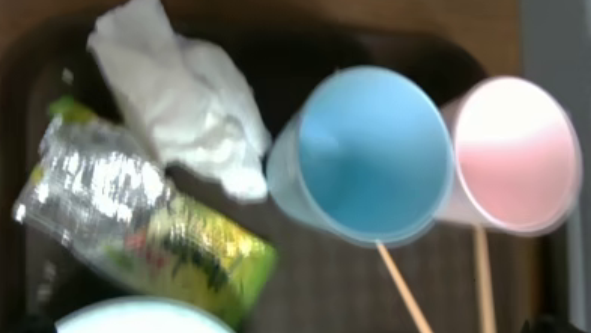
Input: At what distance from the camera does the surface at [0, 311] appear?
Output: 22.8 centimeters
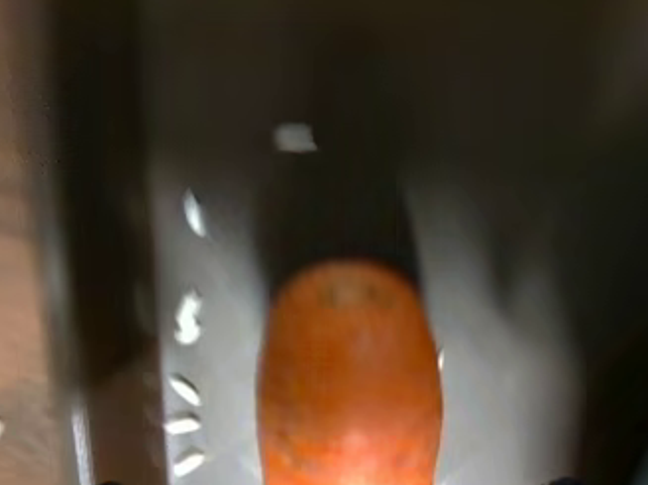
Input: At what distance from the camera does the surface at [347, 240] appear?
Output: 11.0 centimeters
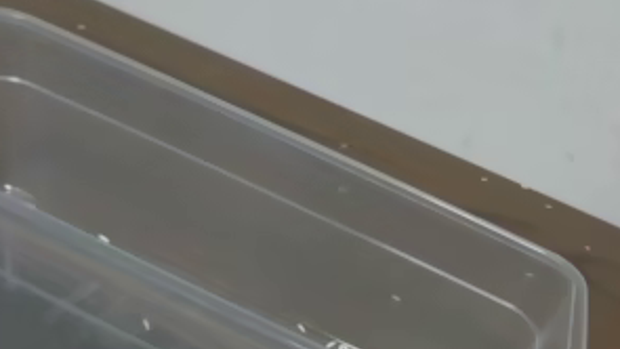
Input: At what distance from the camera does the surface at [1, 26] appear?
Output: 35.9 centimeters
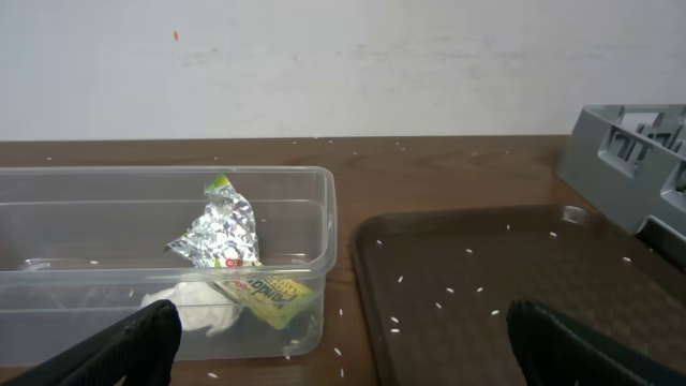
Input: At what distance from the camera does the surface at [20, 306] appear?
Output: 20.7 centimeters
